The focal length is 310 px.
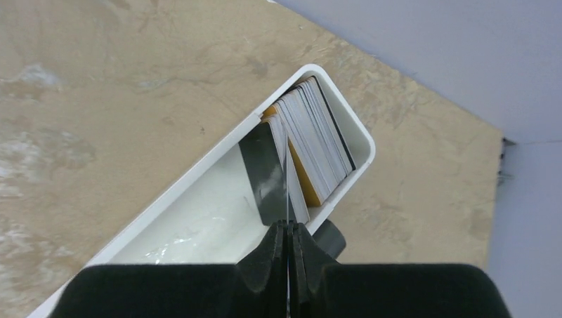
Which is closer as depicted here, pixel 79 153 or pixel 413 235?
pixel 79 153

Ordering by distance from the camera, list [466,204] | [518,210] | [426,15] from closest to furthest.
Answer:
[426,15], [466,204], [518,210]

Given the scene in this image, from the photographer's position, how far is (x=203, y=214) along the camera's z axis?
250 mm

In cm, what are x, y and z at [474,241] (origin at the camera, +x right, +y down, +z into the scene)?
(27.6, 11.8, 41.9)

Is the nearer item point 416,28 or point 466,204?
point 416,28

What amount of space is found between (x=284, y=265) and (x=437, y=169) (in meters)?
0.362

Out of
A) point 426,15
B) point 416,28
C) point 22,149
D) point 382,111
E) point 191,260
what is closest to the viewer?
point 22,149

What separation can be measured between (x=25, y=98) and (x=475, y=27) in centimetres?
35.9

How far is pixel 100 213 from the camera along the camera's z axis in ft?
0.735

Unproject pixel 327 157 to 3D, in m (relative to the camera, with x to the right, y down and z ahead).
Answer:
(0.037, -0.001, 0.244)

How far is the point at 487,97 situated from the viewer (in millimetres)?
379

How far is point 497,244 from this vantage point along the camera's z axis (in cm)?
47.2

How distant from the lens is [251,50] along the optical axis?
0.924ft

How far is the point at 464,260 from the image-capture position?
408 millimetres

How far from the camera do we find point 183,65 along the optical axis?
0.833 feet

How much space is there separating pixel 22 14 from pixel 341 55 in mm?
267

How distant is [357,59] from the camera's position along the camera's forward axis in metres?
0.338

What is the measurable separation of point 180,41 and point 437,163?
0.335m

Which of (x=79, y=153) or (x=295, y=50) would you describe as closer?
(x=79, y=153)

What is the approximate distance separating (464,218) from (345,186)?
0.266 metres

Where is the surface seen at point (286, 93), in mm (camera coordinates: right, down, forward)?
(5, -51, 239)

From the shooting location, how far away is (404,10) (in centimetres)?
27.0
